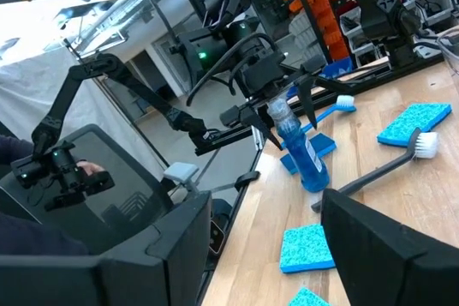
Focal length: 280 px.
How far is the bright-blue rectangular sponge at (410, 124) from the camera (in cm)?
47.8
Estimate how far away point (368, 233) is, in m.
0.073
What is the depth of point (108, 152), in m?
1.309
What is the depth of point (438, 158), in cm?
38.4
